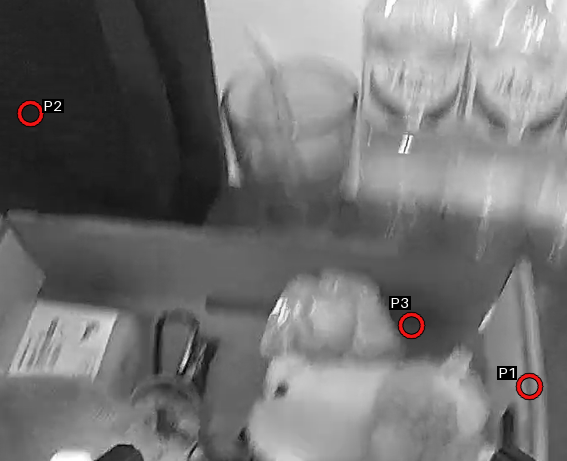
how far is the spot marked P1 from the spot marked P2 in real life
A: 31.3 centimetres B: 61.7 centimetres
A
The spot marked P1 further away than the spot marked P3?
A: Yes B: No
B
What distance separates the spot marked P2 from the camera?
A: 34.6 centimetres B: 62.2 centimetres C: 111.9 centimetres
A
